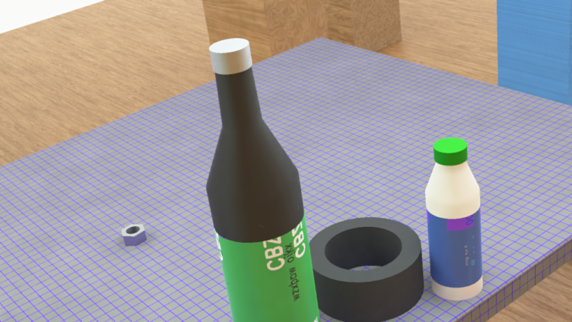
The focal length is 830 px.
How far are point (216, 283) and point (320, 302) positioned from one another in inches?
5.05

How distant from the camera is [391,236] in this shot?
835 mm

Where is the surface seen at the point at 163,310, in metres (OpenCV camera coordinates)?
(-0.124, 0.152, 0.848)

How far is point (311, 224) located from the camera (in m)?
0.956

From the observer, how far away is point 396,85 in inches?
50.23

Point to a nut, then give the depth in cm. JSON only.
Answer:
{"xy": [134, 234], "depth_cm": 96.2}

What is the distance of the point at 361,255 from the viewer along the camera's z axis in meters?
0.864

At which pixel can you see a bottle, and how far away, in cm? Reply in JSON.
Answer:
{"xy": [256, 204], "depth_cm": 64.3}

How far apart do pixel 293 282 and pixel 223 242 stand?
0.067 metres

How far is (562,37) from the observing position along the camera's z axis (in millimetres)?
2064

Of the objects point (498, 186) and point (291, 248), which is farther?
point (498, 186)

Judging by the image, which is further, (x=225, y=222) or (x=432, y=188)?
(x=432, y=188)

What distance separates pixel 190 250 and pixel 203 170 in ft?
0.627

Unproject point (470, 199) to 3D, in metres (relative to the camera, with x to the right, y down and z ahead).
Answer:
(0.167, 0.034, 0.752)

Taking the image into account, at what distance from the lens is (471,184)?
2.473ft

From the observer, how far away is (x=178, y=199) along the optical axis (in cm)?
105.0

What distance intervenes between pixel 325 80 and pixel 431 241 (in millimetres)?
587

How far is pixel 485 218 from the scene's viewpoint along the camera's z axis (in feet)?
3.012

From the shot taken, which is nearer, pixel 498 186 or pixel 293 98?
pixel 498 186
